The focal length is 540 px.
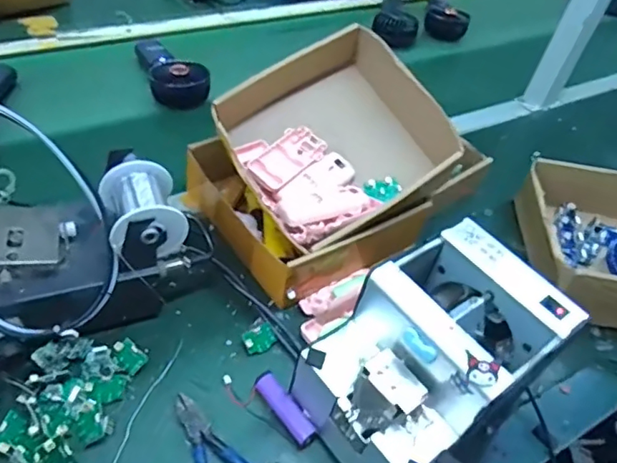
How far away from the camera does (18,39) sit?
843mm

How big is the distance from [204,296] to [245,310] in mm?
46

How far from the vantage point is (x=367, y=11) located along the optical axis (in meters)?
1.091

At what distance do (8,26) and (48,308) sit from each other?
638 mm

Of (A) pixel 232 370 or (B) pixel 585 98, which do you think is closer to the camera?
(A) pixel 232 370

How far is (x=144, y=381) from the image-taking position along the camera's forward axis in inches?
18.79

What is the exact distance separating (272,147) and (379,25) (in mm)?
548

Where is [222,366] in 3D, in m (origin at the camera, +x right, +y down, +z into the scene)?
(-0.080, 0.127, 0.501)

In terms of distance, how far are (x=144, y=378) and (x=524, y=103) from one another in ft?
2.443

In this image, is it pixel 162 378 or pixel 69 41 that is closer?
pixel 162 378

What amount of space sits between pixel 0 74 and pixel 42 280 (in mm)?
453

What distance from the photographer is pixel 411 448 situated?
15.50 inches

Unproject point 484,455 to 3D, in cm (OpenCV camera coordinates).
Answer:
(15.7, 20.1, 48.9)

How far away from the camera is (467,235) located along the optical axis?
1.503 feet

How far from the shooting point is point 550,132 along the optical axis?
84.6cm

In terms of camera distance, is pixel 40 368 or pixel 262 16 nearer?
pixel 40 368

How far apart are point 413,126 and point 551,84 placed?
0.398 meters

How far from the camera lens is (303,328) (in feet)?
1.741

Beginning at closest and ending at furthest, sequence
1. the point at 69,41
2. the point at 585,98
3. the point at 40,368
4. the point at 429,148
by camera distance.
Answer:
the point at 40,368 < the point at 429,148 < the point at 69,41 < the point at 585,98

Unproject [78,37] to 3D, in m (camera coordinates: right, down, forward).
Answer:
(-0.382, -0.322, 0.873)

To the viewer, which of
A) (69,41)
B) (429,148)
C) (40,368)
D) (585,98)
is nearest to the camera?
(40,368)

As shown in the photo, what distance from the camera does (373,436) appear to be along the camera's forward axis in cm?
39.6

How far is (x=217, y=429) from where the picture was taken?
454 mm
